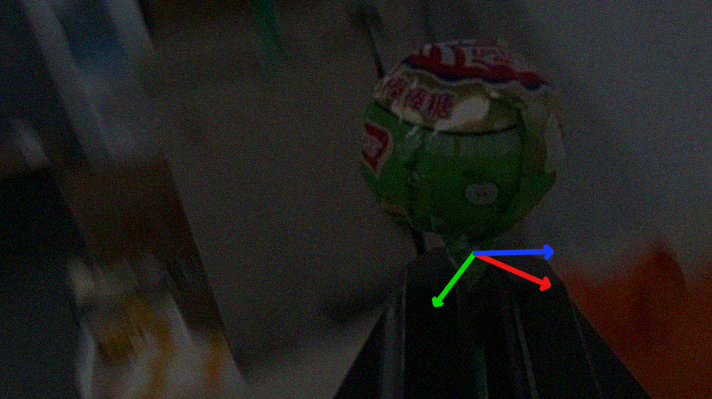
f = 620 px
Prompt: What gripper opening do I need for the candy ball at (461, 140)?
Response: 1.0 inches

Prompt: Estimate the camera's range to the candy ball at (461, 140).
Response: 2.9 inches

